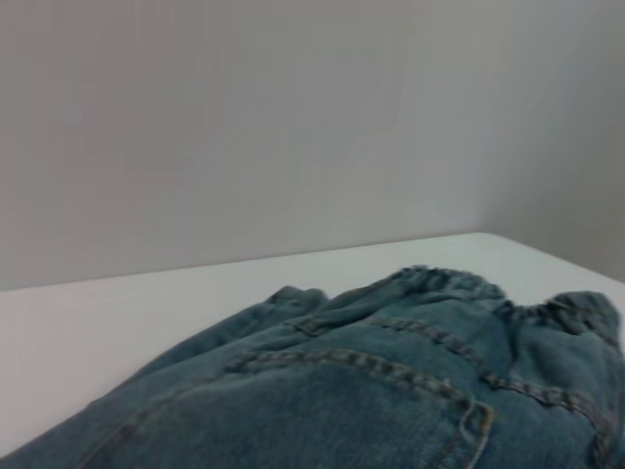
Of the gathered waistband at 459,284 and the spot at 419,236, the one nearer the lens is the gathered waistband at 459,284.
